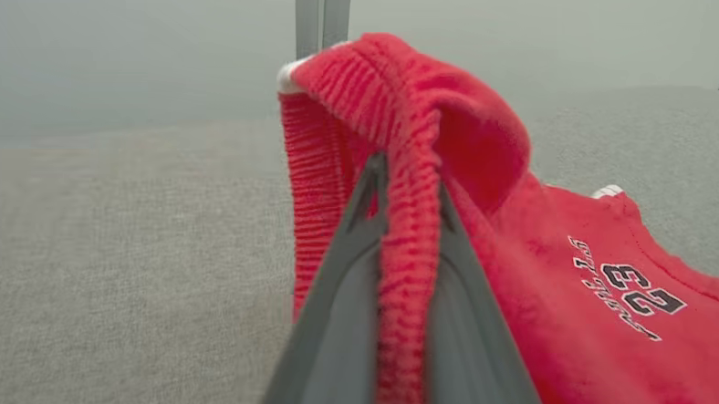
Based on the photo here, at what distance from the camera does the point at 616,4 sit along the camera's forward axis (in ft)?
2.38

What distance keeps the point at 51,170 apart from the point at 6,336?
13.4cm

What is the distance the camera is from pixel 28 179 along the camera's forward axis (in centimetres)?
29.4

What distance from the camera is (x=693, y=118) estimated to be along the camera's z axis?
1.492ft

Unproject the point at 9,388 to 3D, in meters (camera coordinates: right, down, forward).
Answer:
(-0.143, 0.076, 0.193)

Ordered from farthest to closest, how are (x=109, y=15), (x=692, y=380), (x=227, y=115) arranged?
(x=227, y=115) → (x=109, y=15) → (x=692, y=380)

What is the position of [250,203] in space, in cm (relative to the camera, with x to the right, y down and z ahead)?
(-6.8, 0.1, 28.7)

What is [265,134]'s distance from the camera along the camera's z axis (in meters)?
0.37

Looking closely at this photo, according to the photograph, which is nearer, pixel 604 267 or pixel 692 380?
pixel 692 380

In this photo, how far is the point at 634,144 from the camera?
390mm

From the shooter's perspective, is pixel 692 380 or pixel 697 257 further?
pixel 697 257

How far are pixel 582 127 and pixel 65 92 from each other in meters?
0.62

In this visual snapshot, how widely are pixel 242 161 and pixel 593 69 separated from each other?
0.75m

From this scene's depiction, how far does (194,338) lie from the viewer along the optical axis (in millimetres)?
215

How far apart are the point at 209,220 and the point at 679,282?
0.27 m

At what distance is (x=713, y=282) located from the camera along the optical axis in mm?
245

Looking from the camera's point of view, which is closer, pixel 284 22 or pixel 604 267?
pixel 604 267

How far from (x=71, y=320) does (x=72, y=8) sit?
0.46 metres

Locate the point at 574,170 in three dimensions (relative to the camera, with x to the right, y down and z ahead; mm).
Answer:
(170, -24, 344)

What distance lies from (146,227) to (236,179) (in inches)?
2.60

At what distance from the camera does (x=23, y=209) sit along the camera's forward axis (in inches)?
10.67

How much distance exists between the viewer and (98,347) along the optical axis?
20.9 cm

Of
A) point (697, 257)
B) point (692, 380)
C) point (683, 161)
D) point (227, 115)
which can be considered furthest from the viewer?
point (227, 115)
